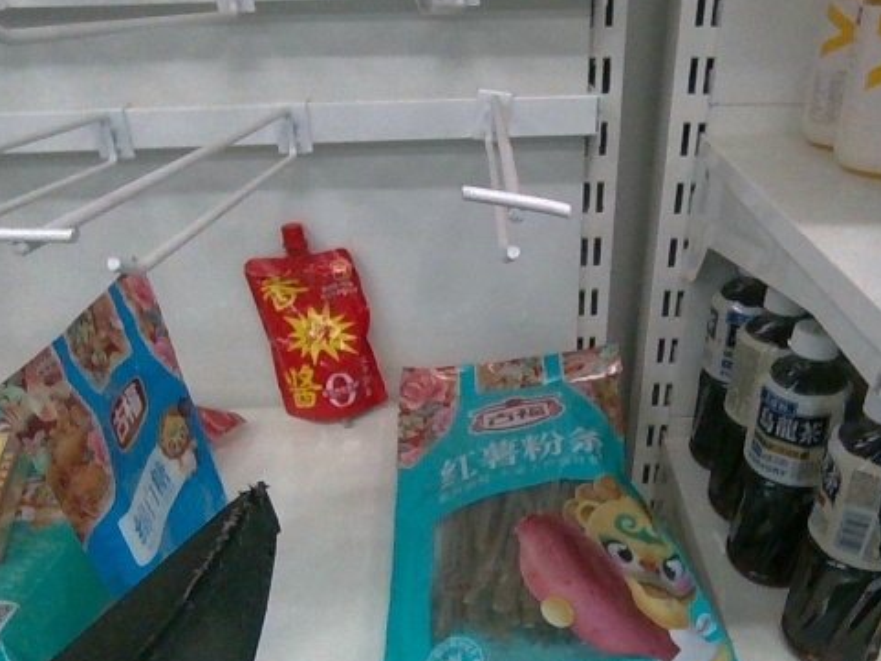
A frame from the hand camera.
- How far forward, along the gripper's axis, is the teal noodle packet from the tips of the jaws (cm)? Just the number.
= 23.7
